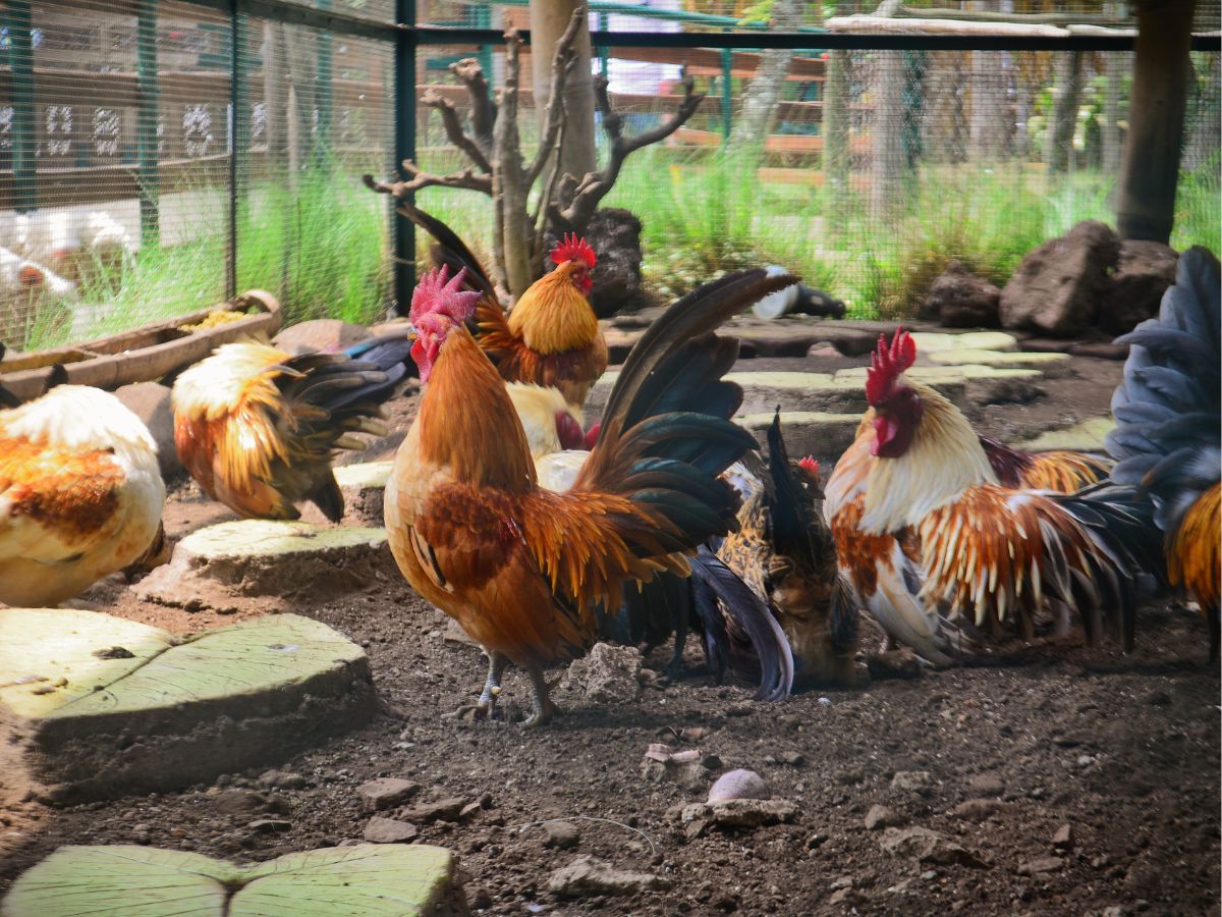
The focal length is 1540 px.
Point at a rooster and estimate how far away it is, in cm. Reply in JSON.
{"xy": [580, 528], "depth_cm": 163.7}
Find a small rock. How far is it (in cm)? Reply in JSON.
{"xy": [600, 880], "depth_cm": 138.2}
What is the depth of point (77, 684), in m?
1.349
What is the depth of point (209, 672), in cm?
138.2
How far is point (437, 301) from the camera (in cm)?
153.5
